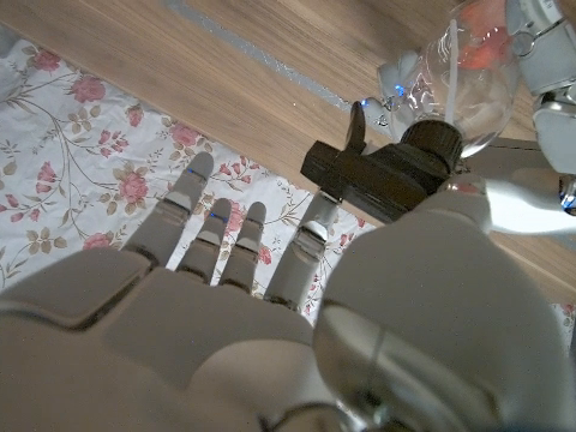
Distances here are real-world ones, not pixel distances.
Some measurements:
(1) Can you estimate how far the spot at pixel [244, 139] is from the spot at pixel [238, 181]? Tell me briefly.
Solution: It's about 9.2 centimeters.
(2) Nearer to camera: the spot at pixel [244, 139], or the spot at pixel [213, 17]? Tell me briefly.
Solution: The spot at pixel [213, 17] is closer to the camera.
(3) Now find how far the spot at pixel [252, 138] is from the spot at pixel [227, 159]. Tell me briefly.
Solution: They're about 9.5 centimeters apart.
